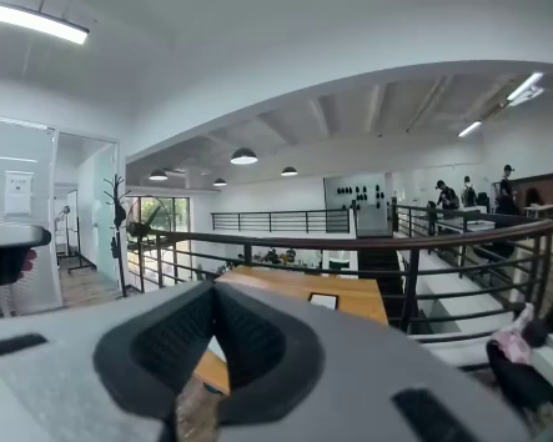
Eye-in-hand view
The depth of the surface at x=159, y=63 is 6 feet.
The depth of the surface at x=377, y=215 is 24 feet.
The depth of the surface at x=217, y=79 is 5 feet.
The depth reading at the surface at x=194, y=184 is 19 feet.
